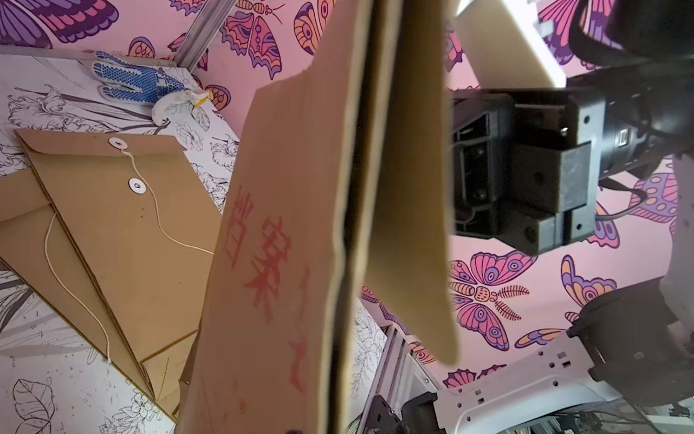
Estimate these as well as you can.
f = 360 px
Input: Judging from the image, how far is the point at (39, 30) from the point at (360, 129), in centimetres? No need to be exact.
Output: 67 cm.
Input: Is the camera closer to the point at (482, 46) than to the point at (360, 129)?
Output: No.
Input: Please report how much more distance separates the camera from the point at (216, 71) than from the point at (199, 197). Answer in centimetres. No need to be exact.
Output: 23 cm.
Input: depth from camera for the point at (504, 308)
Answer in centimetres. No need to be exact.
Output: 76 cm.
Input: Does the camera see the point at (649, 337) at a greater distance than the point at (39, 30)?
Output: No.
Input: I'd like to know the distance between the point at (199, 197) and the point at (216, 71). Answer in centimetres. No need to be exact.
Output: 36 cm.
